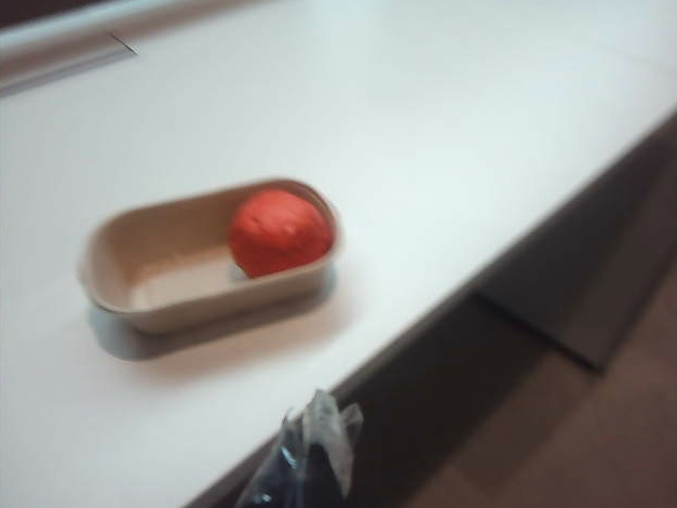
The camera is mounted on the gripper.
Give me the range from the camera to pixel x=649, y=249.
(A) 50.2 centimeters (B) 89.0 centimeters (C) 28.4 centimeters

(B) 89.0 centimeters

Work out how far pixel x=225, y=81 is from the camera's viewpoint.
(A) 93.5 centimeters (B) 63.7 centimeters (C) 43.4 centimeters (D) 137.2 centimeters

(B) 63.7 centimeters

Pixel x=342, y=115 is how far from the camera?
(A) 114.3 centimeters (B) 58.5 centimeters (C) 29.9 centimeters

(B) 58.5 centimeters

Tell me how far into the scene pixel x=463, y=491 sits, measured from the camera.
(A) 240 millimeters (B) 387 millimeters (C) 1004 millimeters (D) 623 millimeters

(C) 1004 millimeters

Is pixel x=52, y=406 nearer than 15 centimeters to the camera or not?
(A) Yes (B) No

(B) No

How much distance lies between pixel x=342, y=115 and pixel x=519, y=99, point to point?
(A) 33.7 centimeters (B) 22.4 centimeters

(B) 22.4 centimeters

